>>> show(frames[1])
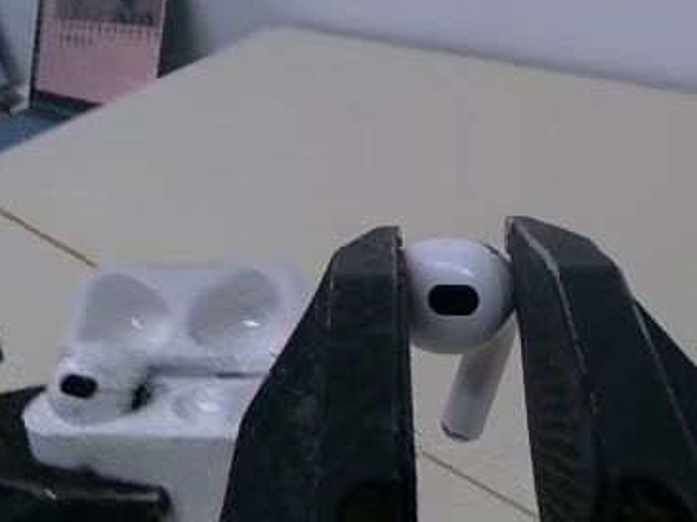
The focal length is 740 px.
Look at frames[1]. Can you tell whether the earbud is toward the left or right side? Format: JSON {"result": "left"}
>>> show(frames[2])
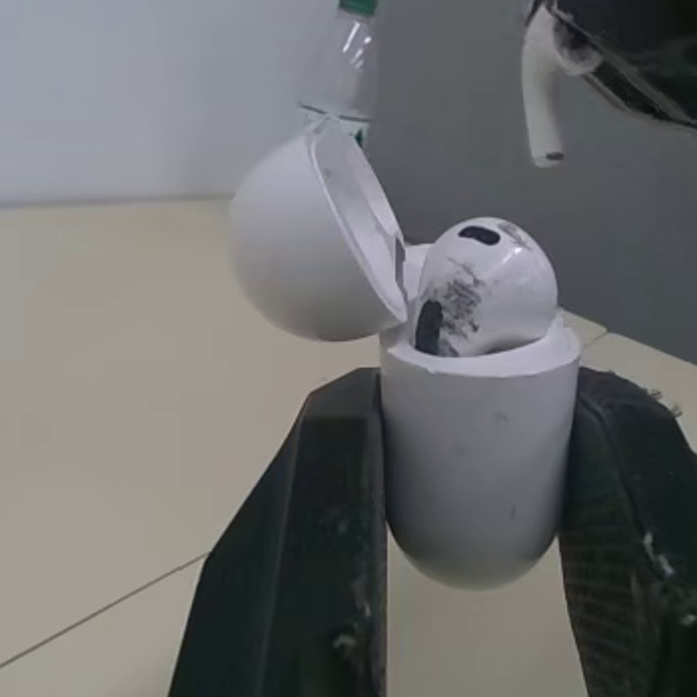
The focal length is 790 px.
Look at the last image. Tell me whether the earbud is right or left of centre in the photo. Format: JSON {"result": "right"}
